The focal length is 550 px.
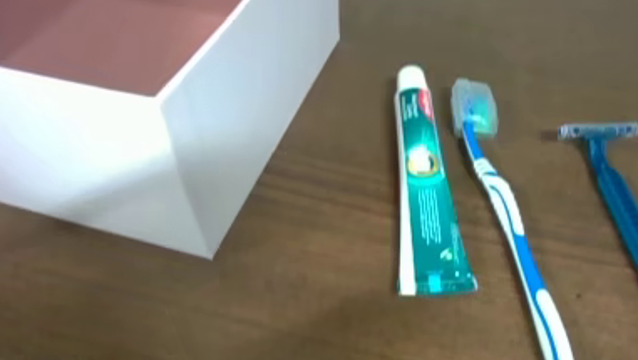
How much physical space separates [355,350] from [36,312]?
0.460 ft

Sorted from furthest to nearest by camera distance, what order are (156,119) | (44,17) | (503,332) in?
(44,17) > (503,332) > (156,119)

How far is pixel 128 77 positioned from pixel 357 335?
22.5 cm

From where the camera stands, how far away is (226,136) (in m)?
0.243

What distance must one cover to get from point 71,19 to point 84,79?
74 millimetres

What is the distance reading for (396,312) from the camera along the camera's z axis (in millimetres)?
234

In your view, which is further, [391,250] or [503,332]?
[391,250]

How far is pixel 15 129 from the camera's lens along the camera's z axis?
0.225 m

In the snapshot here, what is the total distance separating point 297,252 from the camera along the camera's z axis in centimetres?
25.9

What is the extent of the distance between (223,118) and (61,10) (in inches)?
9.41

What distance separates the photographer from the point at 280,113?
0.985 feet

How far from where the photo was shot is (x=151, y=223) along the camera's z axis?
24.6 centimetres

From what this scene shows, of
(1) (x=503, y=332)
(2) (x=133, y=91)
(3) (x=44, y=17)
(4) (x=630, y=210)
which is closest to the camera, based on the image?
(1) (x=503, y=332)

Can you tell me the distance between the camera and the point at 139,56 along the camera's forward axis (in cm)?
37.1

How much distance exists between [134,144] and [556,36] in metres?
0.302

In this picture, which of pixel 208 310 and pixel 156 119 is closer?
pixel 156 119

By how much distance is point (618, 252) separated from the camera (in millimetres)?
249

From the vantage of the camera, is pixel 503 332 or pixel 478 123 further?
pixel 478 123

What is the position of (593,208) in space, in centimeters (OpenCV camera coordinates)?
(14.3, 1.4, 26.8)

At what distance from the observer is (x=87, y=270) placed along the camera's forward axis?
258 mm

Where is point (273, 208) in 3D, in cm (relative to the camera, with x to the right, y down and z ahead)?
(-2.2, 1.5, 27.8)

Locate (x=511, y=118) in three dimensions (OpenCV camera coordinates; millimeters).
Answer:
(116, -37, 319)

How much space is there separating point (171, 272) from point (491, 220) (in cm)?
15.6
